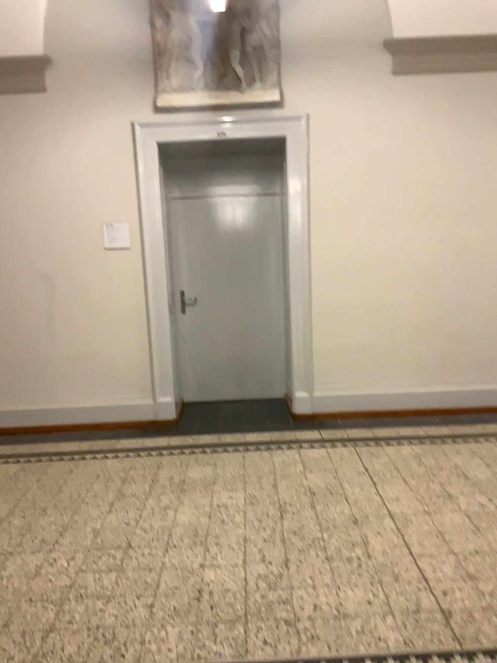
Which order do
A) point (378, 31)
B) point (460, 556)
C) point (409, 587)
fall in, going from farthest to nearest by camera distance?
point (378, 31) > point (460, 556) > point (409, 587)

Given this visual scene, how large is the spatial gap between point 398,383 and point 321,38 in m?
2.85

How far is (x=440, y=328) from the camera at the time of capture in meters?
4.64

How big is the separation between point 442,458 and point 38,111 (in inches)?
158

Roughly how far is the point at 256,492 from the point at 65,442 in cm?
182

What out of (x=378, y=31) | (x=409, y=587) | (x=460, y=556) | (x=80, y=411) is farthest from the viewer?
(x=80, y=411)

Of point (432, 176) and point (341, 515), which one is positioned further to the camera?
point (432, 176)

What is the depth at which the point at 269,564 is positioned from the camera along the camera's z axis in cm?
262

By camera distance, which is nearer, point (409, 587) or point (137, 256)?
point (409, 587)

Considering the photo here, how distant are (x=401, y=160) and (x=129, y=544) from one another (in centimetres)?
347

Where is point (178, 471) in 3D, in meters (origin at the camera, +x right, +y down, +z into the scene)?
(-0.47, 1.01, 3.80)

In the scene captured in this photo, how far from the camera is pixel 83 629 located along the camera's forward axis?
224cm

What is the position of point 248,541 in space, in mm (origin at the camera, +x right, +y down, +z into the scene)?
(6, 1116, 2838)

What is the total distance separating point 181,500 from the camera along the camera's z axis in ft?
11.0

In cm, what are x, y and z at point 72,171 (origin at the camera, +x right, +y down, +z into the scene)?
(-141, -124, 446)

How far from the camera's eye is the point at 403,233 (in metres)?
4.54

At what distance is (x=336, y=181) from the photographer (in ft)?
14.7

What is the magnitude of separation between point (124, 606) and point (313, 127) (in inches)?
143

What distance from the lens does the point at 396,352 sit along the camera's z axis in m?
4.67

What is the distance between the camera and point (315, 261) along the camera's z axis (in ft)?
15.0

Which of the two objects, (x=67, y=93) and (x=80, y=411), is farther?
(x=80, y=411)

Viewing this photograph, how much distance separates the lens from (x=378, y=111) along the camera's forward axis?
4410 mm

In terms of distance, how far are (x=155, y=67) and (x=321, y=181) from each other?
1573 mm
